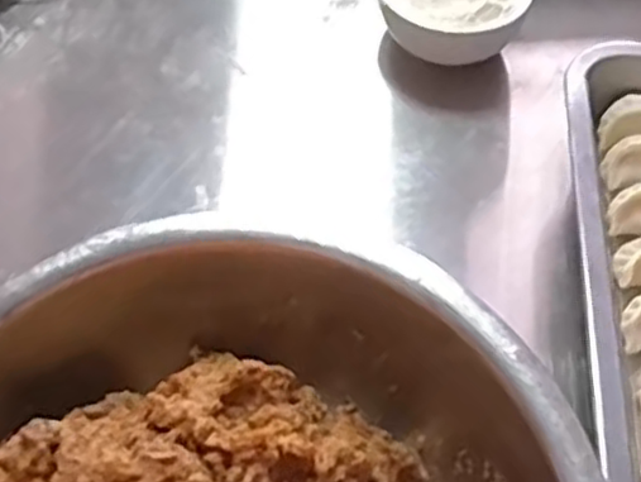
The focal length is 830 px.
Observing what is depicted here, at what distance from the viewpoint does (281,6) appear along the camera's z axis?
569 mm

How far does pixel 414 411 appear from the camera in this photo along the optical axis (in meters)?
0.389

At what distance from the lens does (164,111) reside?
0.531 metres

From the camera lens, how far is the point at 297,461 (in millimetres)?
331

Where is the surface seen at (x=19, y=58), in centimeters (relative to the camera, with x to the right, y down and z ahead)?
(-20.2, -12.4, 55.5)

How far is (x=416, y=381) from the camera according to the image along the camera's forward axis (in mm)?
382

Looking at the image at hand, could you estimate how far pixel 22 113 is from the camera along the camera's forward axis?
0.531 metres

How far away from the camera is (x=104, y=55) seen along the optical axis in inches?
21.87

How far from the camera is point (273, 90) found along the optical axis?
0.544 metres

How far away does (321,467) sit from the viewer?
0.335 meters
